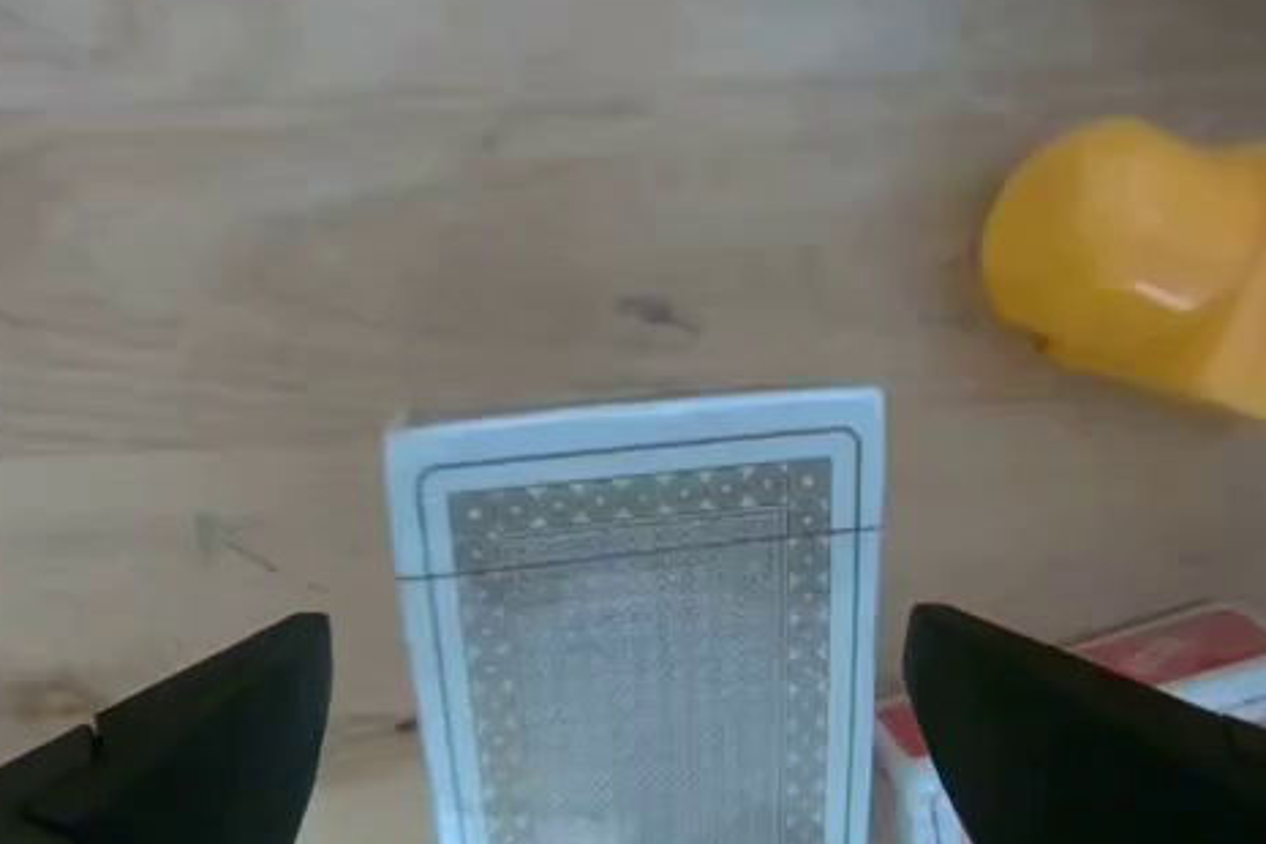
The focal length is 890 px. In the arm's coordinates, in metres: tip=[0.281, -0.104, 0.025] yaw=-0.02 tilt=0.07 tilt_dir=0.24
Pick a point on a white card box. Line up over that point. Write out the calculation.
White card box: pixel (641, 662)
Spot straight below the gripper: (597, 583)
Error right in the picture ~ 0.007 m
Error up in the picture ~ -0.013 m
Picture right, in the arm's axes = (cos(yaw), sin(yaw)) = (cos(-0.02), sin(-0.02)) = (1.000, -0.020)
Picture up, in the arm's axes = (-sin(yaw), cos(yaw)) = (0.020, 1.000)
Move = error right * picture right + error up * picture up = 0.007 * (1.000, -0.020) + (-0.013) * (0.020, 1.000) = (0.007, -0.013) m
New position = tip + move = (0.281, -0.104) + (0.007, -0.013) = (0.288, -0.117) m
Distance to move = sqrt(0.007**2 + (-0.013)**2) = 0.015 m
Lined up already (within 0.02 m)? 0.015 < 0.02, so yes
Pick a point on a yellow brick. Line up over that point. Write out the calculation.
Yellow brick: pixel (1180, 257)
Spot straight below the gripper: (597, 583)
Error right in the picture ~ 0.069 m
Error up in the picture ~ 0.044 m
Picture right, in the arm's axes = (cos(yaw), sin(yaw)) = (cos(-0.02), sin(-0.02)) = (1.000, -0.020)
Picture up, in the arm's axes = (-sin(yaw), cos(yaw)) = (0.020, 1.000)
Move = error right * picture right + error up * picture up = 0.069 * (1.000, -0.020) + 0.044 * (0.020, 1.000) = (0.070, 0.043) m
New position = tip + move = (0.281, -0.104) + (0.070, 0.043) = (0.351, -0.061) m
Distance to move = sqrt(0.070**2 + 0.043**2) = 0.082 m
Lined up already (within 0.02 m)? 0.082 >= 0.02, so no
